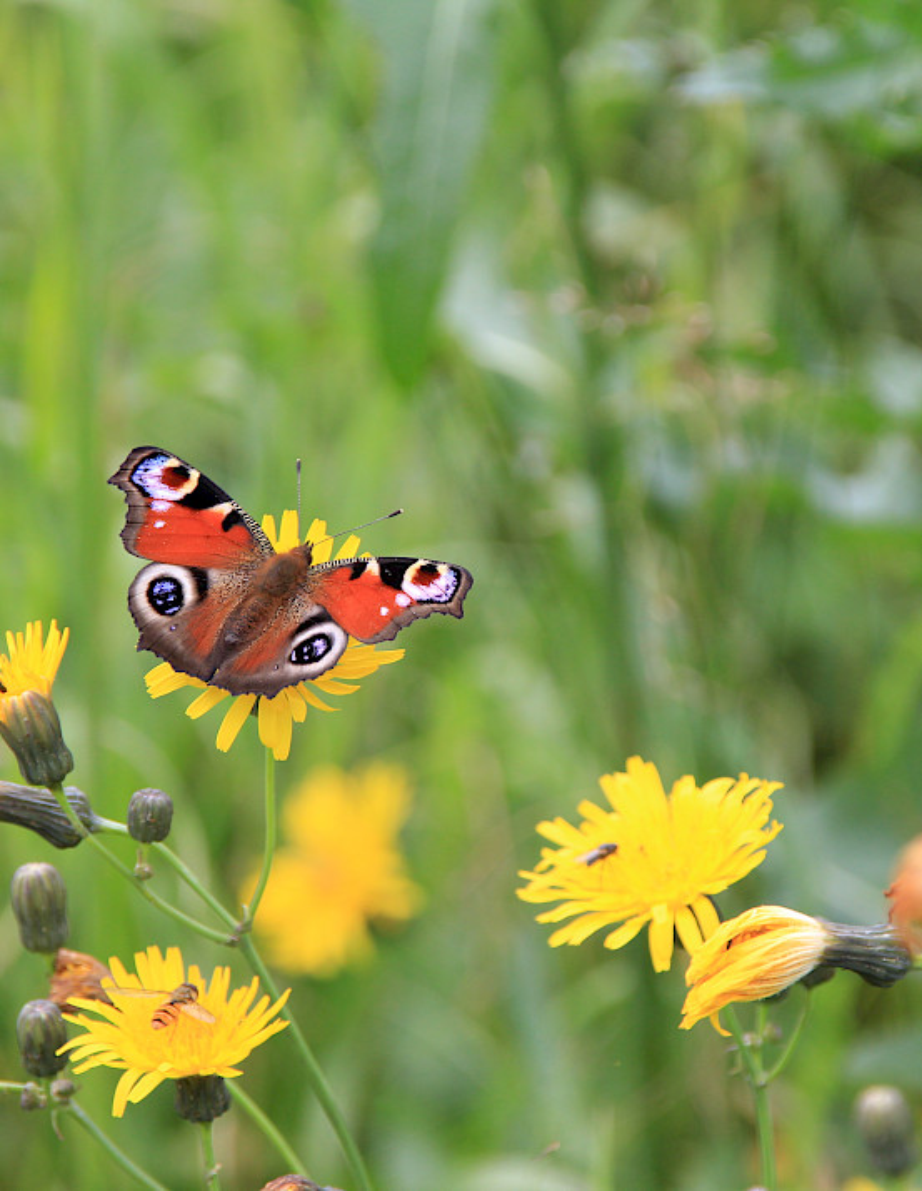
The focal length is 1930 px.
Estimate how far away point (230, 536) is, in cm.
36.6
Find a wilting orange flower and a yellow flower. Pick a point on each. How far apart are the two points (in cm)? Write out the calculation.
Wilting orange flower: pixel (752, 959), depth ≈ 26.1 cm
Yellow flower: pixel (652, 858), depth ≈ 27.5 cm
Offset across the image ≈ 1.7 cm
Depth offset = 27.5 − 26.1 = 1.4 cm
Distance = √(offset across the image² + depth offset²) = √(1.7² + 1.4²) = 2.2 cm
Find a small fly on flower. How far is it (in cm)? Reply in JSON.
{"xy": [172, 1005], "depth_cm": 26.1}
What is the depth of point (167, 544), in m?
0.350
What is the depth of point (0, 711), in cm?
29.0
